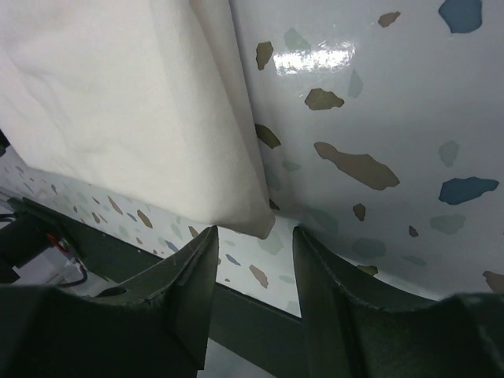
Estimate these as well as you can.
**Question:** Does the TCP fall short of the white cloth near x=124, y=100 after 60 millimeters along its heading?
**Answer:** No.

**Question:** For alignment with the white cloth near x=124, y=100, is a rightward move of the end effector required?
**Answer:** No.

